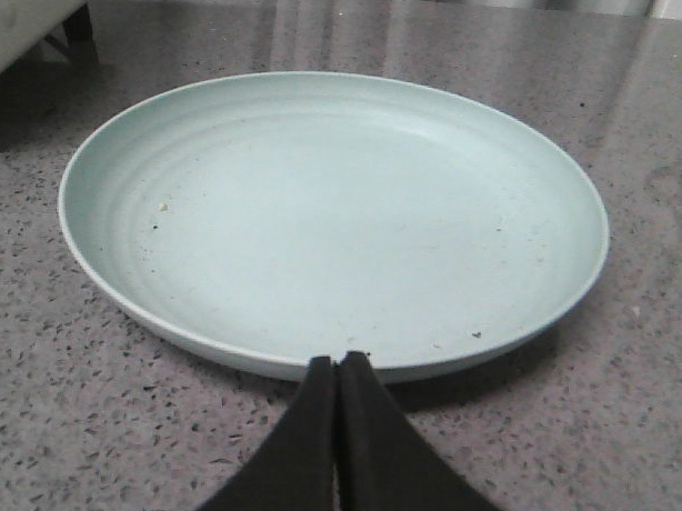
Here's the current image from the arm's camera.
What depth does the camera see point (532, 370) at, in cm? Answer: 17.9 cm
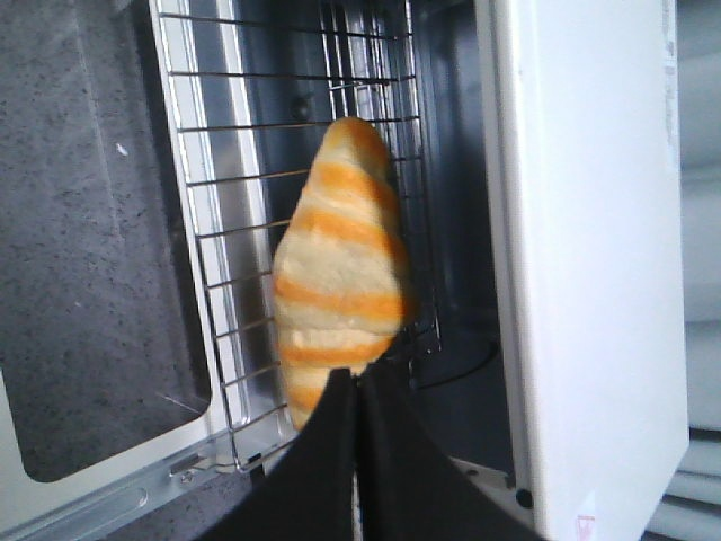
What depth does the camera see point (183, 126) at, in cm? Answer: 26.9 cm
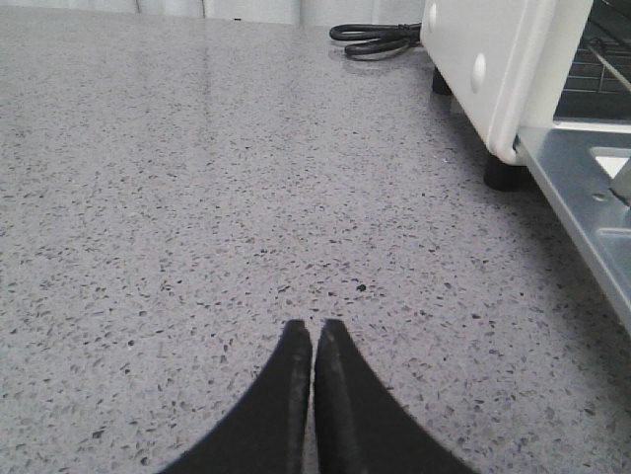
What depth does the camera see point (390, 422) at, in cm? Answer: 7.2 cm
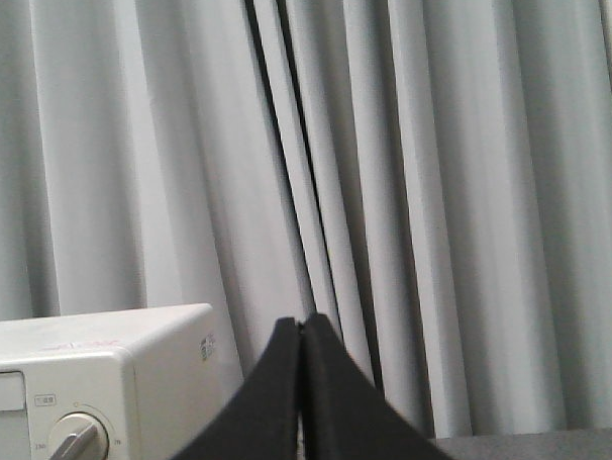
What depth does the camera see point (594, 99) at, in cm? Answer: 59.9 cm
